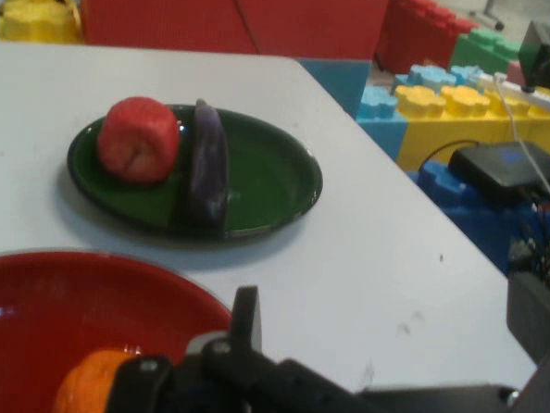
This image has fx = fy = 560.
**Quick one: the orange fruit at (88, 385) or the red plate at (72, 294), which is farther out from the camera?**
the red plate

**what is distance of point (452, 173) to the camera**
110.6cm

**Depth ordering question: point (404, 71) in front of the green plate at (267, 178) relative to the camera? Yes or no?**
no

